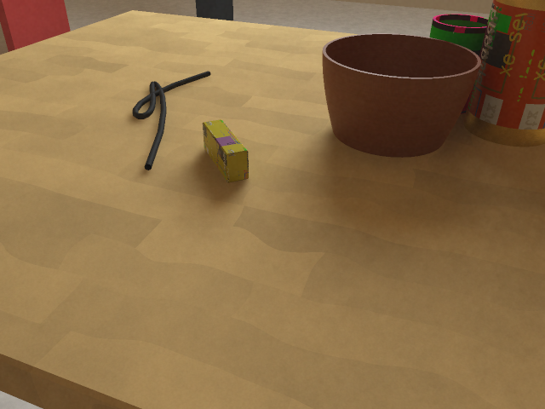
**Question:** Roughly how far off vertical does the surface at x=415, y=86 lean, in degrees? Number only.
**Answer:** 3

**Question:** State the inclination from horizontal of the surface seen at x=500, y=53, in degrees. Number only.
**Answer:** 90

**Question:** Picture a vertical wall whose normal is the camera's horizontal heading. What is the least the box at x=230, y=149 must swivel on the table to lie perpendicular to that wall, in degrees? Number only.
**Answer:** 24

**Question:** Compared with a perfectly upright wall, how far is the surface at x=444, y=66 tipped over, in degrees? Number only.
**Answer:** 8

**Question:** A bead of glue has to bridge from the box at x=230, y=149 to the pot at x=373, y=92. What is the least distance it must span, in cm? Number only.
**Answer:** 8

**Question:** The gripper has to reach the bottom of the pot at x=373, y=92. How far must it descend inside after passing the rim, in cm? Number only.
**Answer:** 6

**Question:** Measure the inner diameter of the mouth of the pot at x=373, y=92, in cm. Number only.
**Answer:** 11

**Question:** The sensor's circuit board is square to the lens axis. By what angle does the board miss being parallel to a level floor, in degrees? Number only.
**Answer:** 57

